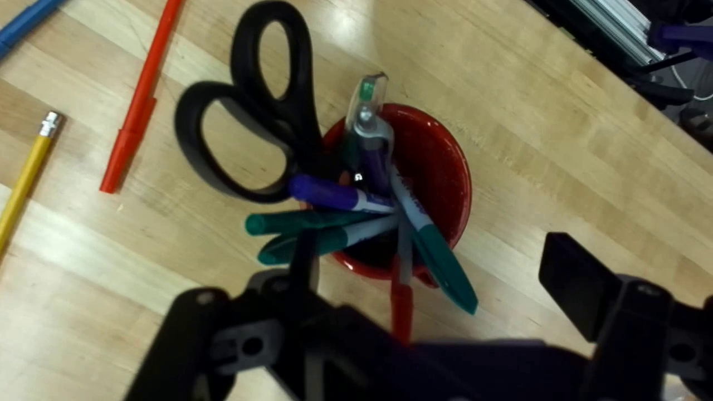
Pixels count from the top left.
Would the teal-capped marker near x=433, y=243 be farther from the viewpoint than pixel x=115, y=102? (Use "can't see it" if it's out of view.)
No.
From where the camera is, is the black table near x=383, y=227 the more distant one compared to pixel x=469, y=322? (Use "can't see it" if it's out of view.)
can't see it
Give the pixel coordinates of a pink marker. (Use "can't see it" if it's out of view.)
can't see it
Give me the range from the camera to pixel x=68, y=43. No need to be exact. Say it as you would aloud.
Twenty-five centimetres.
